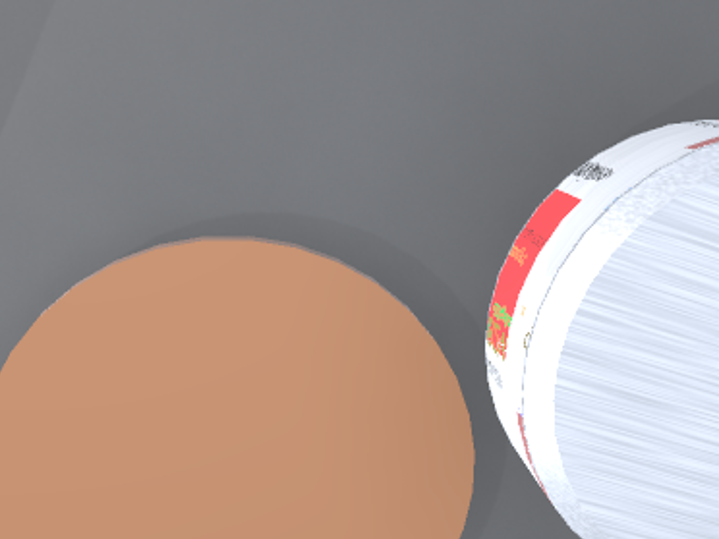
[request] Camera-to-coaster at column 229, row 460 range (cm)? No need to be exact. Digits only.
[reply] 18
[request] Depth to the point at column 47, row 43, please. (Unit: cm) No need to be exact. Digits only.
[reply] 16
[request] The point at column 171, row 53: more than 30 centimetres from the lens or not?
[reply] no
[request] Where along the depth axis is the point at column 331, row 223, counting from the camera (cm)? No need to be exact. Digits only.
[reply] 18
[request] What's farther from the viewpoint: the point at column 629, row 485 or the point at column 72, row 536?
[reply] point at column 72, row 536
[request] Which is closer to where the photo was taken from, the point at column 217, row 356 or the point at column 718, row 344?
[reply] point at column 718, row 344
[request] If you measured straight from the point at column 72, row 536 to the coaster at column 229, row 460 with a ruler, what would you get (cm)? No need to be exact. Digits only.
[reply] 4
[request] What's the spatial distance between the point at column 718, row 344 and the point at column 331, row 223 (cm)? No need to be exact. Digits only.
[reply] 7
